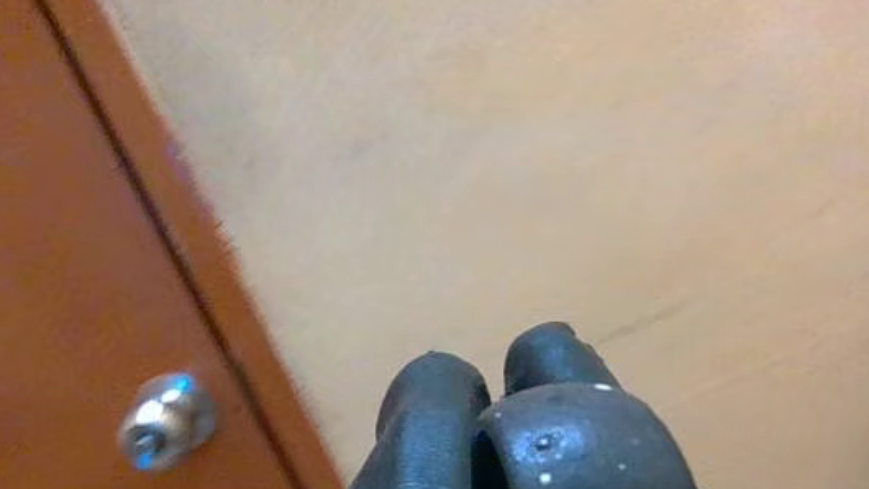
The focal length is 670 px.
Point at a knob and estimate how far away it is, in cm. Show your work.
Pixel: (172, 419)
Endpoints: (123, 452), (204, 390)
Size in pixels = sqrt((204 - 123)**2 + (452 - 390)**2) = 102 px
Actual size ~ 7.1 cm
Depth = focal length * actual size / size in pixels = 670 * 7.1 / 102 = 46.6 cm
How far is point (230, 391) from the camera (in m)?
0.47
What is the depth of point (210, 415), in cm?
47.2
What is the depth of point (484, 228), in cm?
44.6
